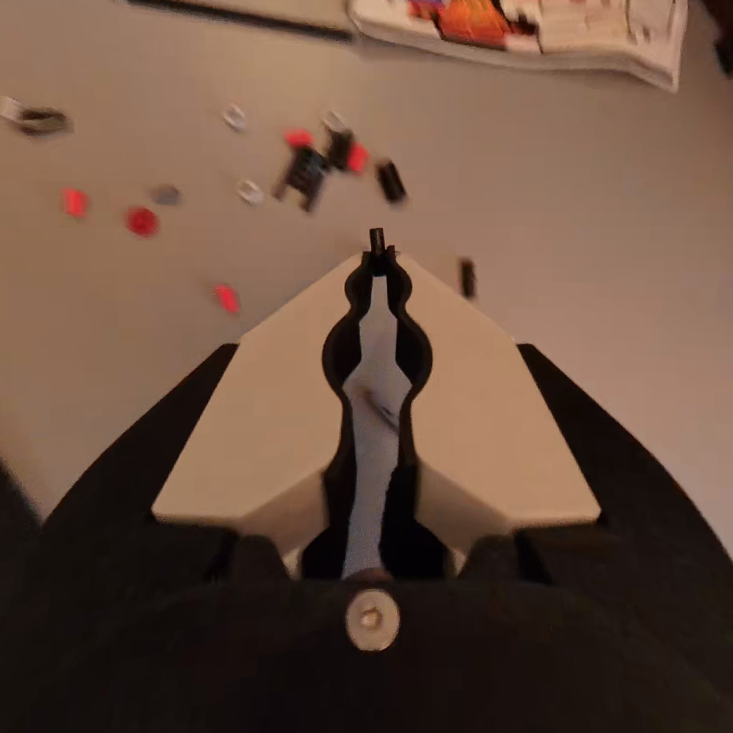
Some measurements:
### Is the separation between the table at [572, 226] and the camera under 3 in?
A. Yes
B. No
B.

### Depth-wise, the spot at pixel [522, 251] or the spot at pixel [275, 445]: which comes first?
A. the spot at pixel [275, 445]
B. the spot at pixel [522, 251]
A.

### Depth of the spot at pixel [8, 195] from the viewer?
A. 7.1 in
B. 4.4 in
A.

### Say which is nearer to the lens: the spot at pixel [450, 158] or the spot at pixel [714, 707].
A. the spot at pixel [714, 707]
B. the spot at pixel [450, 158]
A.

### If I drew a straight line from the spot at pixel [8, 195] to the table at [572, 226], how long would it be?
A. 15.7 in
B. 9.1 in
B.

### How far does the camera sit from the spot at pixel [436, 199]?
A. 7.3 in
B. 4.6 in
A.

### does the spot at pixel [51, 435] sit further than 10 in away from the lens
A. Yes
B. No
B.

